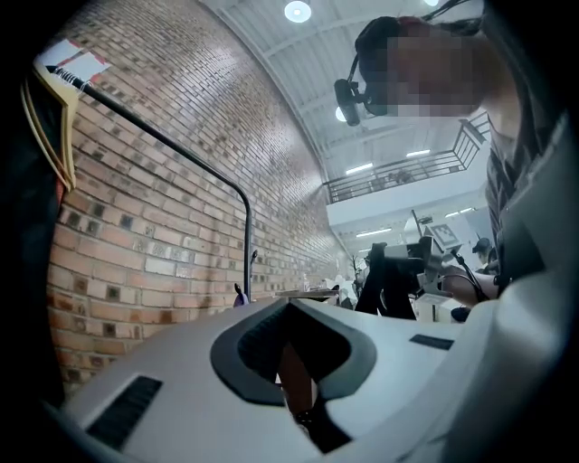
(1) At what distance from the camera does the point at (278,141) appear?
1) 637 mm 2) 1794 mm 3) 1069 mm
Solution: 2)
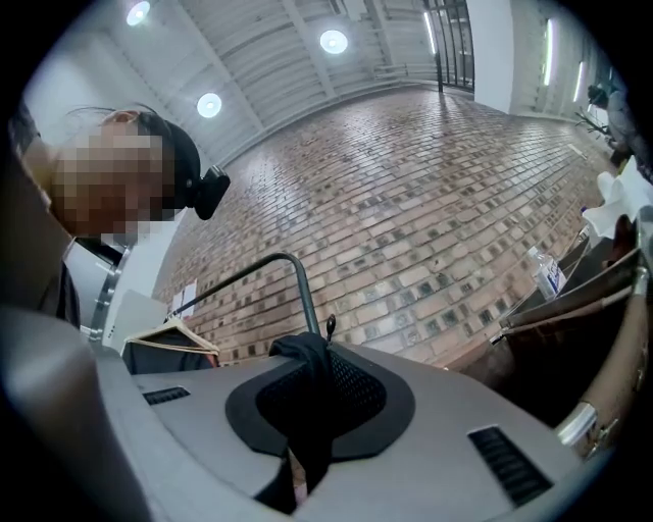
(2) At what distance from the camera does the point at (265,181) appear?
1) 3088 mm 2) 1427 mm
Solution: 2)
